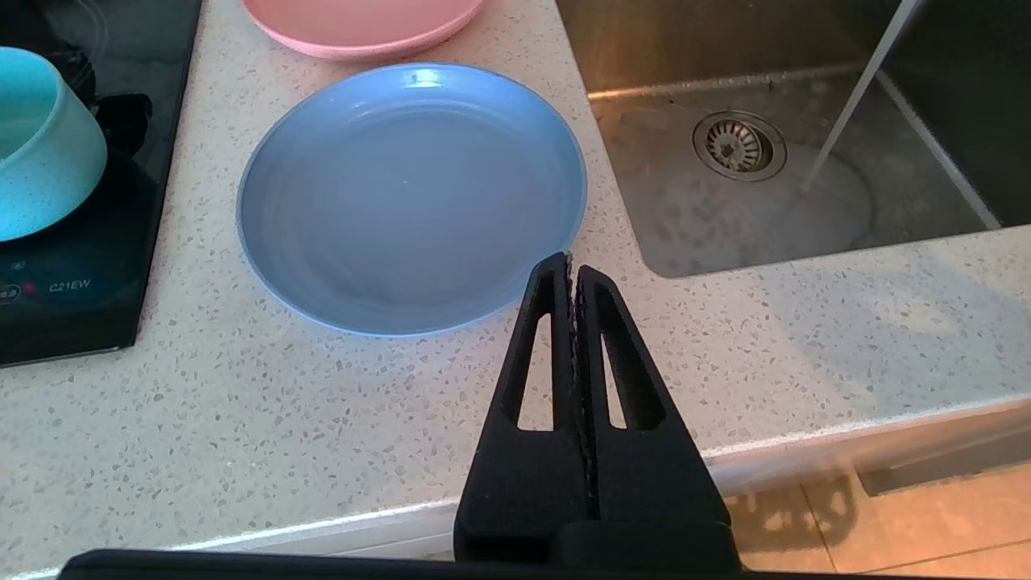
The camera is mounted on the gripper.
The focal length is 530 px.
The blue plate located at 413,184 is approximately 192 mm in width.
